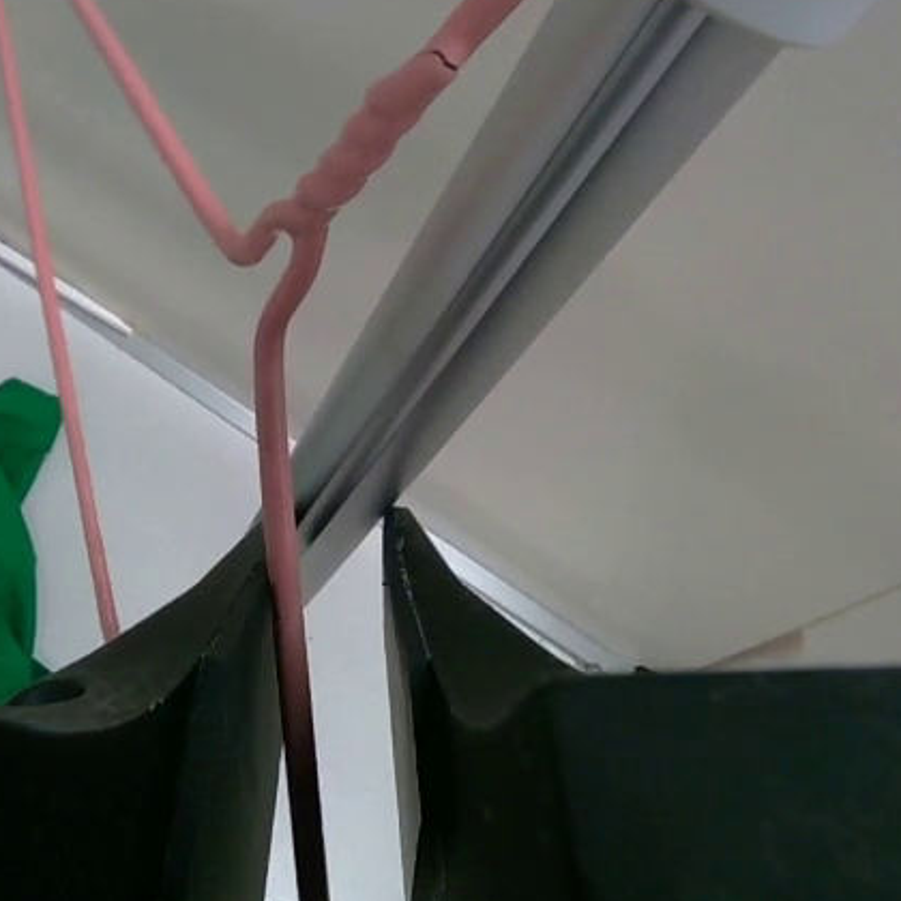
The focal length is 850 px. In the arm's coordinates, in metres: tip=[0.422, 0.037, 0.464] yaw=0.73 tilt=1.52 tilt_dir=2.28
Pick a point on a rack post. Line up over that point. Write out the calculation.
Rack post: pixel (537, 264)
Spot straight below the gripper: (339, 529)
Error right in the picture ≈ -0.003 m
Error up in the picture ≈ -0.002 m
Picture right, in the arm's axes = (cos(yaw), sin(yaw)) = (cos(0.73), sin(0.73)) = (0.745, 0.667)
Picture up, in the arm's axes = (-sin(yaw), cos(yaw)) = (-0.667, 0.745)
Move = error right × picture right + error up × picture up = -0.003 × (0.745, 0.667) + (-0.002) × (-0.667, 0.745) = (-0.001, -0.003) m
New position = tip + move = (0.422, 0.037) + (-0.001, -0.003) = (0.421, 0.034) m
Length of the move = √((-0.001)² + (-0.003)²) = 0.003 m
Lined up already (within 0.02 m)? 0.003 < 0.02, so yes
